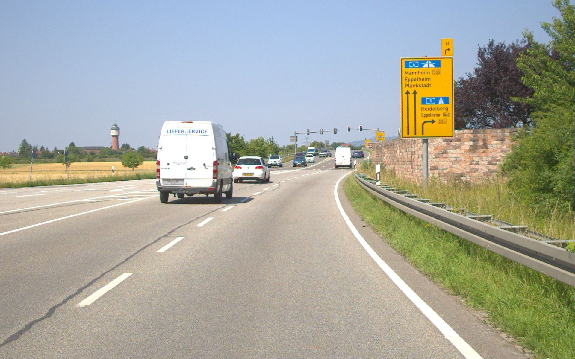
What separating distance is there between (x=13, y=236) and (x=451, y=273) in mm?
9158

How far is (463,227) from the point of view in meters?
14.1

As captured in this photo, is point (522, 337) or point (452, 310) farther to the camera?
point (452, 310)

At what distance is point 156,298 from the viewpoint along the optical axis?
11.2 meters

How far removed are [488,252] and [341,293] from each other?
223 centimetres

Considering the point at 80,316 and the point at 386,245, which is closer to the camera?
the point at 80,316

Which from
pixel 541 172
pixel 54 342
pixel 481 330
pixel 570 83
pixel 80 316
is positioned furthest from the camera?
pixel 570 83

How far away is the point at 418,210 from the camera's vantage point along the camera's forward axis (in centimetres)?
1912

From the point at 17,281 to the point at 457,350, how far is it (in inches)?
247

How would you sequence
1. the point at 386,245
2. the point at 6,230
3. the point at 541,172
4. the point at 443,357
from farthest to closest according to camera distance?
the point at 541,172
the point at 6,230
the point at 386,245
the point at 443,357

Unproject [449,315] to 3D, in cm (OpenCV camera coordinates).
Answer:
(161, 136, 1010)

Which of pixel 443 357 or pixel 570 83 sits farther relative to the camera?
pixel 570 83

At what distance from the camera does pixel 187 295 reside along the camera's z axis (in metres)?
11.3

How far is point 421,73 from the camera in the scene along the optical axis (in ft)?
121

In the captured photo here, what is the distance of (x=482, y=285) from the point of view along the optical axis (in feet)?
39.0

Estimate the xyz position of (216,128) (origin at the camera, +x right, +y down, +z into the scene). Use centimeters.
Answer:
(-211, -144, 3136)

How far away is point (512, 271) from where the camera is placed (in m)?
11.2

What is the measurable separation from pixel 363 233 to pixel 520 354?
40.5ft

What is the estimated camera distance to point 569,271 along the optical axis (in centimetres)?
884

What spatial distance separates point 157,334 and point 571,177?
13940mm

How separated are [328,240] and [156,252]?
12.3 ft

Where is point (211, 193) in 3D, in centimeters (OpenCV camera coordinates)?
(-233, 55, 3220)

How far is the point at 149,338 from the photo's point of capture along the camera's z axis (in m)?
8.76
